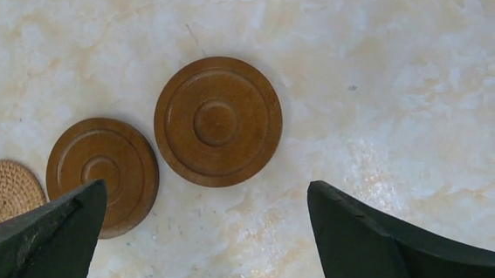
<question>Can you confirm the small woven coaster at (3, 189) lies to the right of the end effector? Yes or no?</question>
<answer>No.</answer>
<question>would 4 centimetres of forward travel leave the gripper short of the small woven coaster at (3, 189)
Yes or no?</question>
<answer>Yes.</answer>
